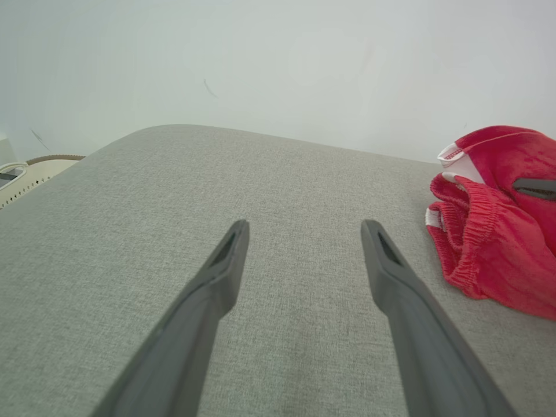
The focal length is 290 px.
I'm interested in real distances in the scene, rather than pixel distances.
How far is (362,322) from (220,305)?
12.4cm

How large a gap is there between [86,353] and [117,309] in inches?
1.07

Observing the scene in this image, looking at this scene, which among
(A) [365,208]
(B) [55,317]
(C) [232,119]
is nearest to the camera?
(B) [55,317]

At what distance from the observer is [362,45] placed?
18.58 inches

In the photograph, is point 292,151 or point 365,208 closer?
point 365,208

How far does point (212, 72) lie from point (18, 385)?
0.530 m

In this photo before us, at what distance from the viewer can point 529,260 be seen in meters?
0.165

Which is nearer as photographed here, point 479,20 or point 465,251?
point 465,251

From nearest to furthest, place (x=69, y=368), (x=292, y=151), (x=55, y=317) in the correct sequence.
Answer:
(x=69, y=368) → (x=55, y=317) → (x=292, y=151)

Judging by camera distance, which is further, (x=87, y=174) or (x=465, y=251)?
(x=87, y=174)

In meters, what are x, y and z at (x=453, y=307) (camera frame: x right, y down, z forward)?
(0.121, 0.068, 0.185)

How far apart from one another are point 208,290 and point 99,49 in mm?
677

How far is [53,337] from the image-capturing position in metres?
0.163

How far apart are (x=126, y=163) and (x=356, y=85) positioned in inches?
15.96

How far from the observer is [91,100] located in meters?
0.618

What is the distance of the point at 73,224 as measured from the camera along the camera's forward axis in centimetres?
23.7

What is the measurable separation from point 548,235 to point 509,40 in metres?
0.450

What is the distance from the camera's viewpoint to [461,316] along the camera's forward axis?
180 millimetres

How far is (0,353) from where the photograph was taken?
155 mm

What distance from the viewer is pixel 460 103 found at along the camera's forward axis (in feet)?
1.611

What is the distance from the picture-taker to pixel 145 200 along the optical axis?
26.3 cm

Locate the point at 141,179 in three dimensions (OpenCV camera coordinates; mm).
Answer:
(-137, -29, 293)

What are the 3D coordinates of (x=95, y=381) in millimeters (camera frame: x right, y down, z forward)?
(-91, 87, 146)
